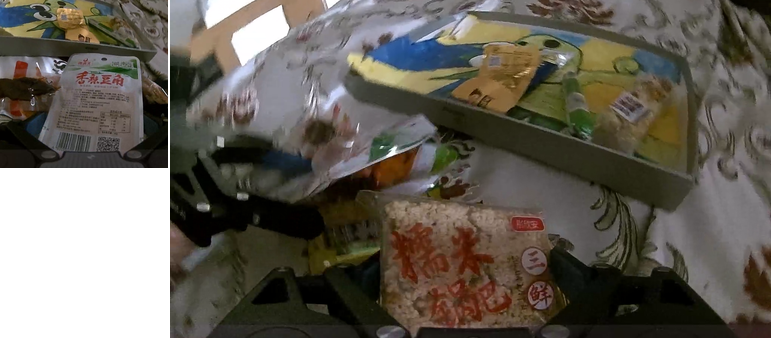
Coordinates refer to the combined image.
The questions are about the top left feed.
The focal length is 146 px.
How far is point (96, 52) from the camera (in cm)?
24.5
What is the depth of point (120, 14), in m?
0.429
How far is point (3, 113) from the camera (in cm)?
12.1
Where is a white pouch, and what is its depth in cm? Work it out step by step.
Position in the image: (100, 101)
Opposite edges: (53, 102), (142, 104)
Span in pixels = √((142 - 53)² + (104 - 102)²) = 89 px
Actual span ≈ 9.2 cm
Distance from the camera = focal length · actual span / span in pixels = 146 · 9.2 / 89 = 15.1 cm
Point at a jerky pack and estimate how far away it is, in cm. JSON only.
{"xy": [17, 89], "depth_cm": 13.8}
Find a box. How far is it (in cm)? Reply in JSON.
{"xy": [50, 47], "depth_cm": 20.4}
